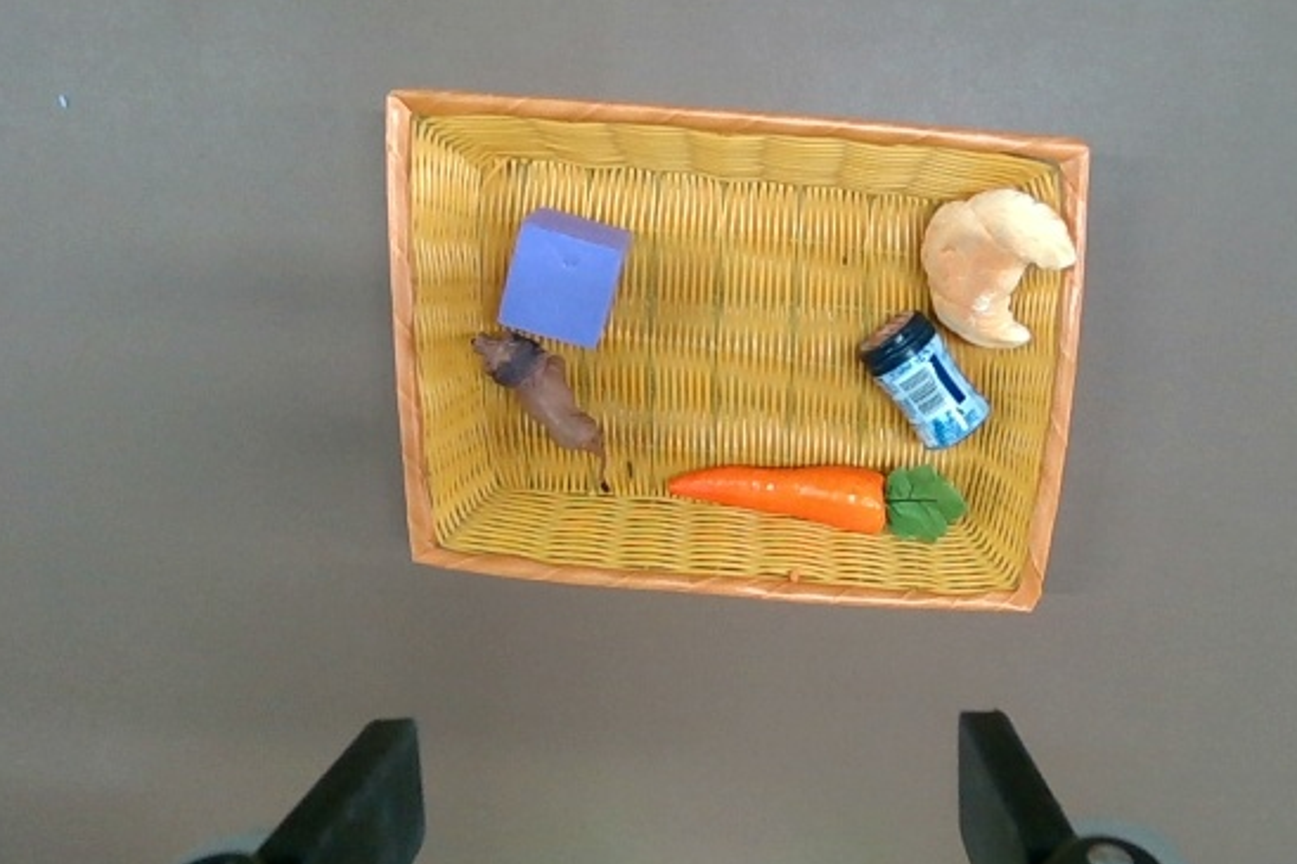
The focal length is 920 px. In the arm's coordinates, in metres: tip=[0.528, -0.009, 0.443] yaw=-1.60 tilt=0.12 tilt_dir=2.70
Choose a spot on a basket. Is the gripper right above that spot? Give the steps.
Basket: at (777, 226)
Spot straight below the gripper: (760, 336)
Offset right in the image ≈ 0.011 m
Offset up in the image ≈ 0.070 m
Image right, in the arm's axes = (cos(yaw), sin(yaw)) = (cos(-1.60), sin(-1.60)) = (-0.029, -1.000)
Image up, in the arm's axes = (-sin(yaw), cos(yaw)) = (1.000, -0.029)
Move = offset right × image right + offset up × image up = 0.011 × (-0.029, -1.000) + 0.070 × (1.000, -0.029) = (0.070, -0.013) m
Goal = tip + move = (0.528, -0.009) + (0.070, -0.013) = (0.598, -0.022) m
Length of the move = √(0.070² + (-0.013)²) = 0.071 m
Lined up (within 0.02 m)? 0.071 ≥ 0.02, so no
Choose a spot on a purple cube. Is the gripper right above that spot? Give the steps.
Purple cube: at (566, 261)
Spot straight below the gripper: (760, 336)
Offset right in the image ≈ -0.108 m
Offset up in the image ≈ 0.055 m
Image right, in the arm's axes = (cos(yaw), sin(yaw)) = (cos(-1.60), sin(-1.60)) = (-0.029, -1.000)
Image up, in the arm's axes = (-sin(yaw), cos(yaw)) = (1.000, -0.029)
Move = offset right × image right + offset up × image up = -0.108 × (-0.029, -1.000) + 0.055 × (1.000, -0.029) = (0.058, 0.106) m
Goal = tip + move = (0.528, -0.009) + (0.058, 0.106) = (0.586, 0.097) m
Length of the move = √(0.058² + 0.106²) = 0.121 m
Lined up (within 0.02 m)? 0.121 ≥ 0.02, so no
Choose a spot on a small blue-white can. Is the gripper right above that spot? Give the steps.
Small blue-white can: at (907, 356)
Spot straight below the gripper: (760, 336)
Offset right in the image ≈ 0.089 m
Offset up in the image ≈ -0.006 m
Image right, in the arm's axes = (cos(yaw), sin(yaw)) = (cos(-1.60), sin(-1.60)) = (-0.029, -1.000)
Image up, in the arm's axes = (-sin(yaw), cos(yaw)) = (1.000, -0.029)
Move = offset right × image right + offset up × image up = 0.089 × (-0.029, -1.000) + (-0.006) × (1.000, -0.029) = (-0.009, -0.089) m
Goal = tip + move = (0.528, -0.009) + (-0.009, -0.089) = (0.519, -0.098) m
Length of the move = √((-0.009)² + (-0.089)²) = 0.089 m
Lined up (within 0.02 m)? 0.089 ≥ 0.02, so no
